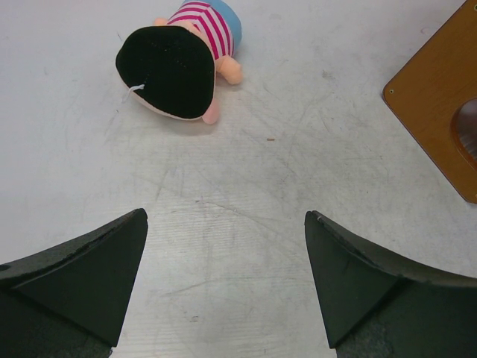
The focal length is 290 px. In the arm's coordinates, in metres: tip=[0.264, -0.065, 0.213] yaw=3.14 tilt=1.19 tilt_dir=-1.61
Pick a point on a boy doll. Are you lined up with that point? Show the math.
Boy doll: at (182, 60)
Where the gripper would land, going straight down: (221, 247)
Gap right in the picture: about -0.045 m
Gap up in the picture: about 0.178 m
Picture right, in the arm's axes = (cos(yaw), sin(yaw)) = (cos(3.14), sin(3.14)) = (-1.000, 0.002)
Picture up, in the arm's axes = (-sin(yaw), cos(yaw)) = (-0.002, -1.000)
Move = gap right * picture right + gap up * picture up = -0.045 * (-1.000, 0.002) + 0.178 * (-0.002, -1.000) = (0.045, -0.178) m
Goal = tip + move = (0.264, -0.065) + (0.045, -0.178) = (0.309, -0.243) m
Distance to move = sqrt(0.045^2 + (-0.178)^2) = 0.184 m
Lined up (within 0.02 m)? 0.184 >= 0.02, so no
